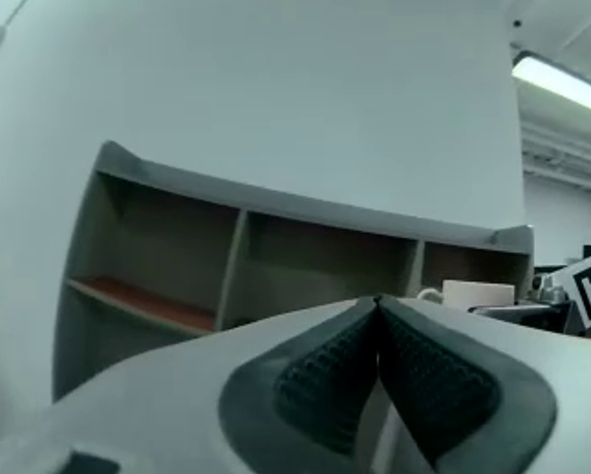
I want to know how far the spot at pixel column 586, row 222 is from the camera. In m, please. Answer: 2.841 m
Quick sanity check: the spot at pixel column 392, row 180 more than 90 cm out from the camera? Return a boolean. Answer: false
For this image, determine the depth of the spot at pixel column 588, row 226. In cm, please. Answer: 283.3 cm
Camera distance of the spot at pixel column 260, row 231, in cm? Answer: 59.6 cm
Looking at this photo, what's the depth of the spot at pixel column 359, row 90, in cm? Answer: 62.0 cm
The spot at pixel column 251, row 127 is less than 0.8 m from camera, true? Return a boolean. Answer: true
